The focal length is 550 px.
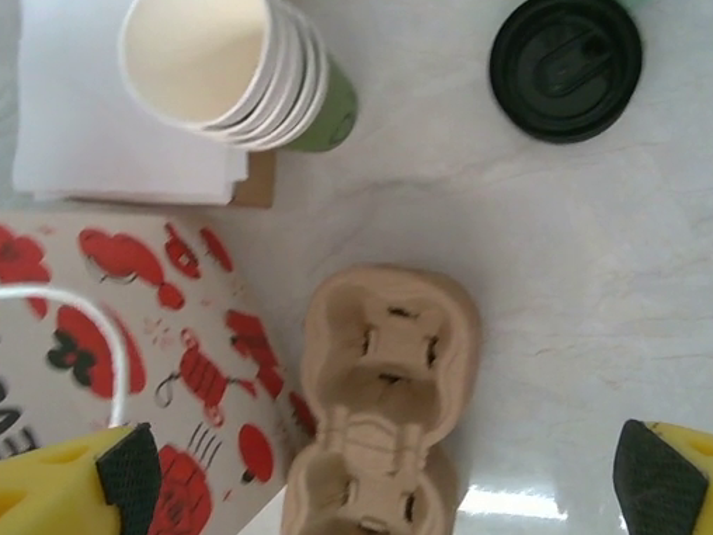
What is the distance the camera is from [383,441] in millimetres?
338

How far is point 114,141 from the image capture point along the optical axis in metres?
0.425

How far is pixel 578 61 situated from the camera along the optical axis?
333 millimetres

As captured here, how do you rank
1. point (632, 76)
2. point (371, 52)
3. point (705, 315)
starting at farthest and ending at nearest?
point (371, 52) > point (705, 315) > point (632, 76)

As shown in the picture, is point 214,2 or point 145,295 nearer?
point 214,2

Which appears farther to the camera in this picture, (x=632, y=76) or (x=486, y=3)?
(x=486, y=3)

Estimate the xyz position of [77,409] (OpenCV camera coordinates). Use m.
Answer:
(-0.125, 0.064, 0.254)

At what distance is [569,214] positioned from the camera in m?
0.379

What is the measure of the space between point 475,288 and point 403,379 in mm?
87

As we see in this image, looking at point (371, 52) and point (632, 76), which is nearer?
point (632, 76)

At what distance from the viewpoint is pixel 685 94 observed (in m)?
0.351

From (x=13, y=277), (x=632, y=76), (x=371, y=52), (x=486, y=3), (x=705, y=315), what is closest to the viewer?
(x=13, y=277)

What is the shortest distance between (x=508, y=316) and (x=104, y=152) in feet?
1.084

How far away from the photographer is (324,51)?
32.7 centimetres

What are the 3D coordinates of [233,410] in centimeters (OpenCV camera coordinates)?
(-7.6, 8.8, 34.7)

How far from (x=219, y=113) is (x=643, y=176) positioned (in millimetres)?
277

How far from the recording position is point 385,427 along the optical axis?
34.0 cm

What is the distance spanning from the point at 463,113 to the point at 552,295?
0.147 m

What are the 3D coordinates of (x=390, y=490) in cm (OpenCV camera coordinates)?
(2.4, 15.2, 38.1)

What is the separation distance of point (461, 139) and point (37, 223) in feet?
0.909

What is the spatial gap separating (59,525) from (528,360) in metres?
0.363

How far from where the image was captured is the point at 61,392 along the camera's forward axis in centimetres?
25.2

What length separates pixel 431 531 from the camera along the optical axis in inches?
13.11
